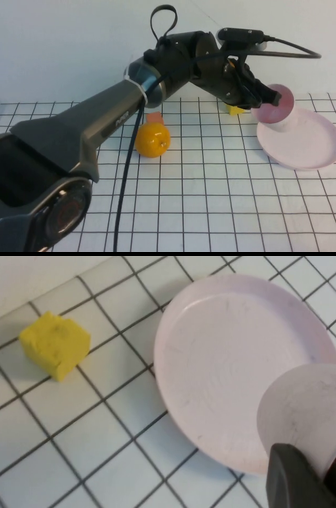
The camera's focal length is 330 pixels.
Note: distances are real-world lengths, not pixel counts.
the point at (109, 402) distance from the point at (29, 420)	6.2 cm
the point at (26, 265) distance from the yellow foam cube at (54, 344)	6.5 cm
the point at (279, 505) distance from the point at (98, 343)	22.7 cm
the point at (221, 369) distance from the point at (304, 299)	14.8 cm
